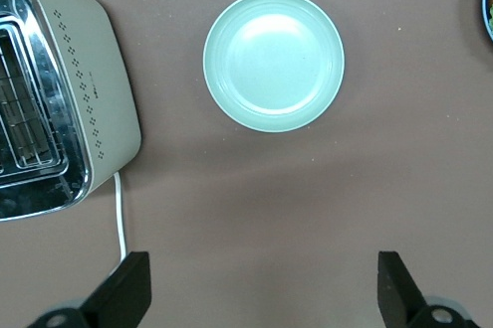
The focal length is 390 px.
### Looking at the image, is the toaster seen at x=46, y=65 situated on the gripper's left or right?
left

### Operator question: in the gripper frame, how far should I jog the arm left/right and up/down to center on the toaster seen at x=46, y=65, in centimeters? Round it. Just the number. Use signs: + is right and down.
[-23, -9]

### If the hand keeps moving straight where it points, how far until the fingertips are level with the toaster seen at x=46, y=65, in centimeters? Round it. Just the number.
22

